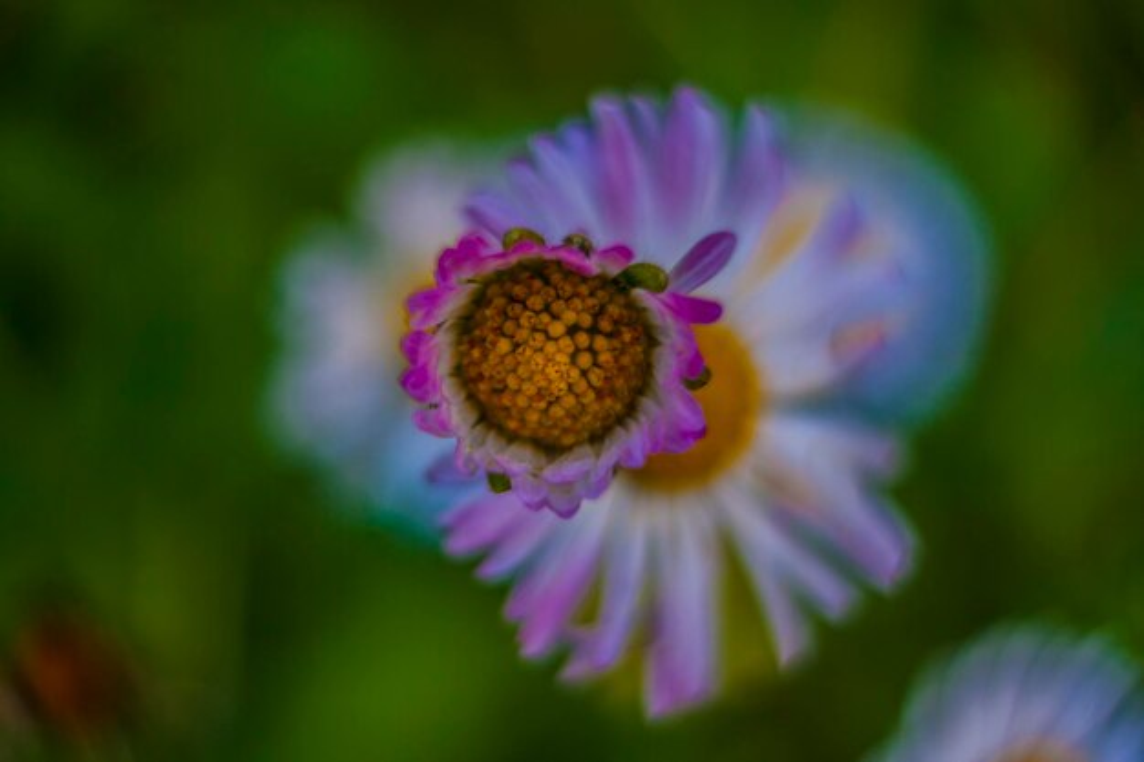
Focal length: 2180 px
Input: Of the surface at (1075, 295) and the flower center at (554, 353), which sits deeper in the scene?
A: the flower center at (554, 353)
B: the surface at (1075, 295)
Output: B
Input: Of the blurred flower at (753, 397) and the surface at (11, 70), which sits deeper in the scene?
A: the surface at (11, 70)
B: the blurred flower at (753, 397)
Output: A
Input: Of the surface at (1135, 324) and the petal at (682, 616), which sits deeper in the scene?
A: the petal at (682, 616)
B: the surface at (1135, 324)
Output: B
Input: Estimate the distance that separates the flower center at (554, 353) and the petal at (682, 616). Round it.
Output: 2 cm
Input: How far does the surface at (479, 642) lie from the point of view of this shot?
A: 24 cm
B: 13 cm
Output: B
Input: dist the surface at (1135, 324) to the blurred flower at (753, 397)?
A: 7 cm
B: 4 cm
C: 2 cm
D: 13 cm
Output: B
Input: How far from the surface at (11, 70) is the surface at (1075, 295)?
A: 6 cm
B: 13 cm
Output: A
